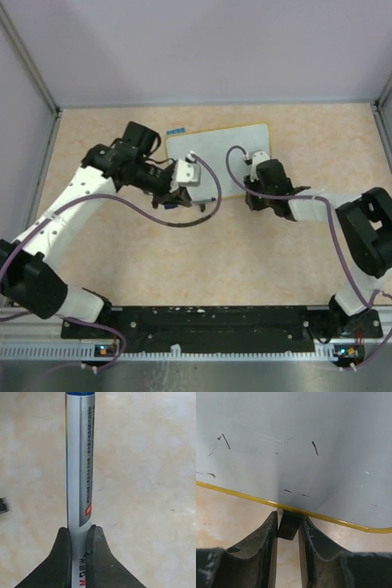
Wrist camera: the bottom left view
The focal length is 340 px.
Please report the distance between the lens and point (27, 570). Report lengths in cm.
Roughly 34.8 centimeters
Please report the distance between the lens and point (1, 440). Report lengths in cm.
Roughly 35.5 centimeters
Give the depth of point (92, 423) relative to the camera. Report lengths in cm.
Roughly 12.2 centimeters
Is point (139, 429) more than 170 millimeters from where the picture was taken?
Yes
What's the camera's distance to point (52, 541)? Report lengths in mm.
Roughly 349 millimeters
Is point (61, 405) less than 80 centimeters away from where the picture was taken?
Yes
